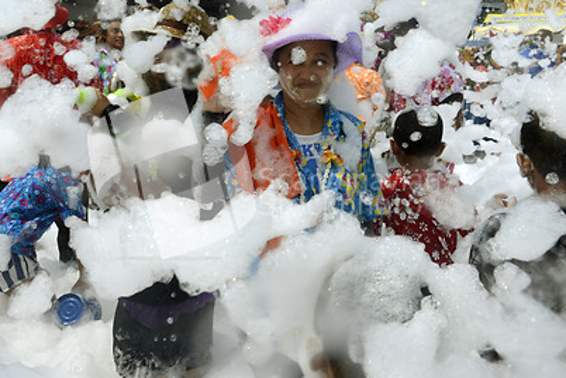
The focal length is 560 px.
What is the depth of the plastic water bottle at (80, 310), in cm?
220.7
